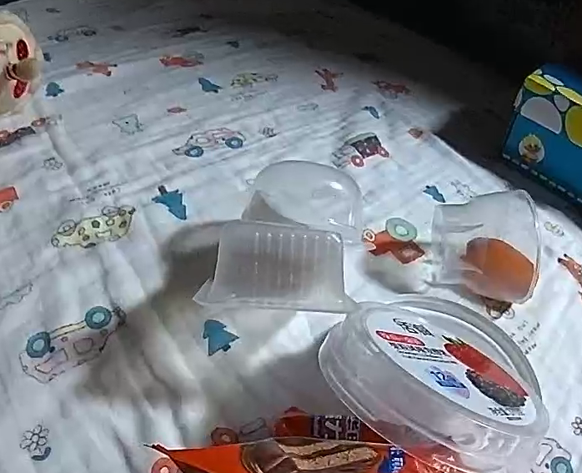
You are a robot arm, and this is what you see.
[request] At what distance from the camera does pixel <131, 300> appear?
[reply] 9.1 in
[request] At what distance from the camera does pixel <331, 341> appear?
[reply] 7.0 in
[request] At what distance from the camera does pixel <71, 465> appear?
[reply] 6.5 in
